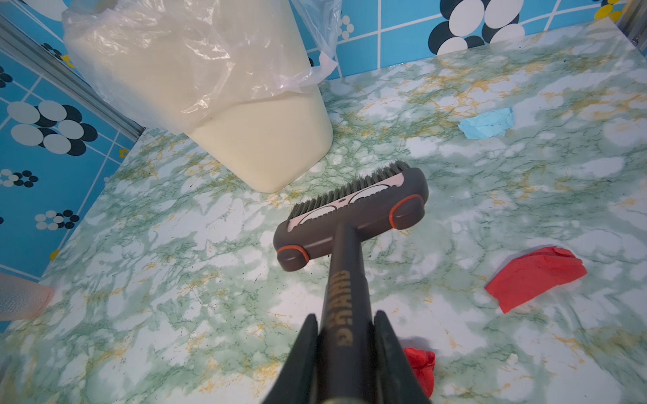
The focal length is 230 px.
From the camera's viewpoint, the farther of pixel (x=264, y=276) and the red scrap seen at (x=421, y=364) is pixel (x=264, y=276).
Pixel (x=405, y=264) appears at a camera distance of twenty-eight centimetres.
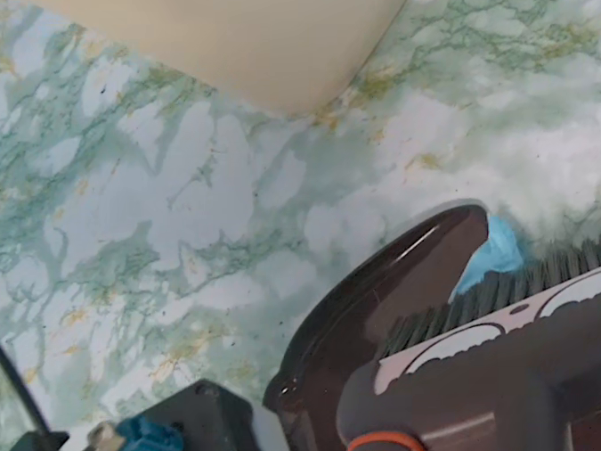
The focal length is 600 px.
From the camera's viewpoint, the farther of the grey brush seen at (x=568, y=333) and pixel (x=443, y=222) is pixel (x=443, y=222).
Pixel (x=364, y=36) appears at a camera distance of thirty-six centimetres.
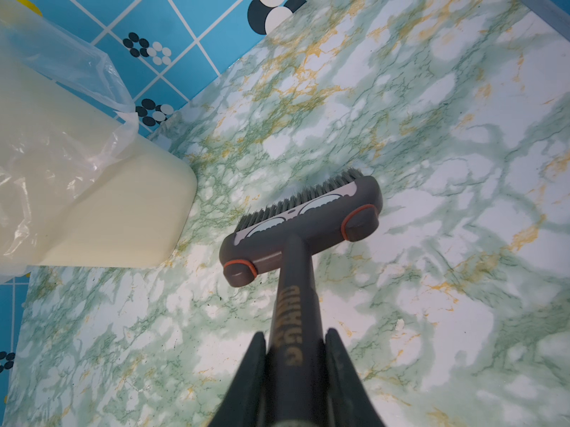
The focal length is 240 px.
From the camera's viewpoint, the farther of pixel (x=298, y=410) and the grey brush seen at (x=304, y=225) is the grey brush seen at (x=304, y=225).
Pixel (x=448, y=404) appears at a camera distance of twenty centimetres.
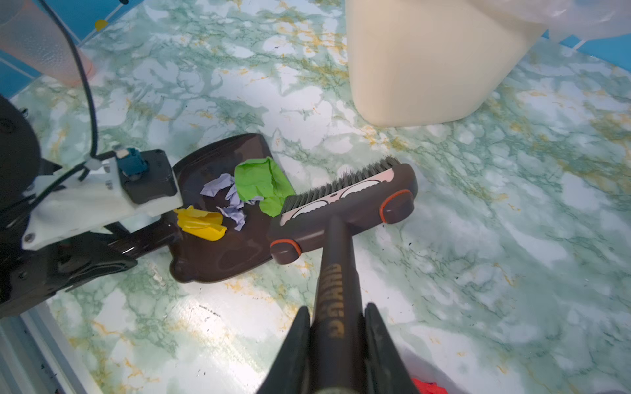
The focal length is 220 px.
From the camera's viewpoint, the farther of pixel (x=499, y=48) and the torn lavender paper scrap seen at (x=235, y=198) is the torn lavender paper scrap seen at (x=235, y=198).
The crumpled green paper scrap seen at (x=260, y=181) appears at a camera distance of twenty-six centimetres.
